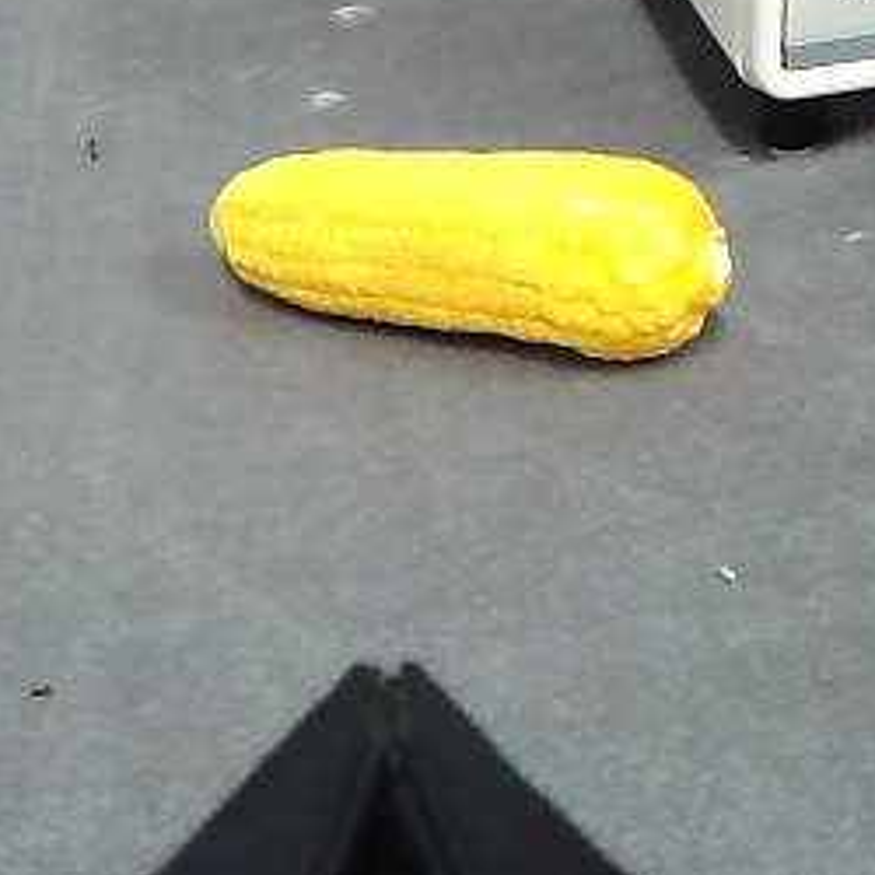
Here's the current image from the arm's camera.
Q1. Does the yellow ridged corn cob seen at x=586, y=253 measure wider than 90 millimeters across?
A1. no

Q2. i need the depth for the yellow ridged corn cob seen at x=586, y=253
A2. 13.5 inches

